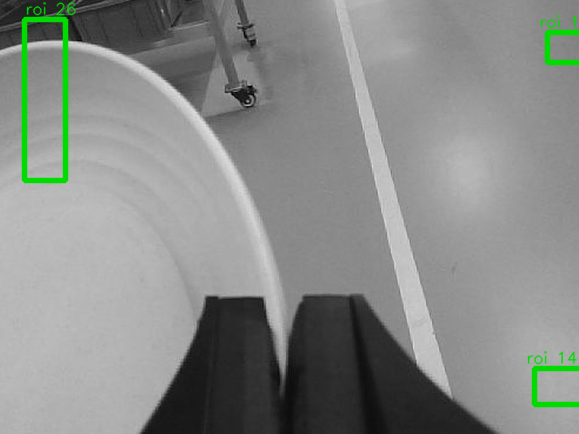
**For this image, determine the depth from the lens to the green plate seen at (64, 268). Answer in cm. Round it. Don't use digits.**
Twenty centimetres.

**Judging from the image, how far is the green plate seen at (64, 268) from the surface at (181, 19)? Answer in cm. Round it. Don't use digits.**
Two hundred thirty centimetres.

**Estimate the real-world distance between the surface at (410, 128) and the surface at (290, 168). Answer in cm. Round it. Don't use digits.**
Forty-four centimetres.

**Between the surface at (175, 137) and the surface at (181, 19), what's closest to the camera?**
The surface at (175, 137).

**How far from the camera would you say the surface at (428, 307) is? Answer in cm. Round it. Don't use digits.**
One hundred forty centimetres.

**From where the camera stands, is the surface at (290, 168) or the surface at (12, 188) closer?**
The surface at (12, 188).

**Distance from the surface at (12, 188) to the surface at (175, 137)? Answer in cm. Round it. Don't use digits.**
Seven centimetres.

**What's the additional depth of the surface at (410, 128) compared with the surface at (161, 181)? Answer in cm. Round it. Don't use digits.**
One hundred eighty-five centimetres.

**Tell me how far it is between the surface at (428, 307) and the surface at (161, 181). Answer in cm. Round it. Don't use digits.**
One hundred twenty-nine centimetres.

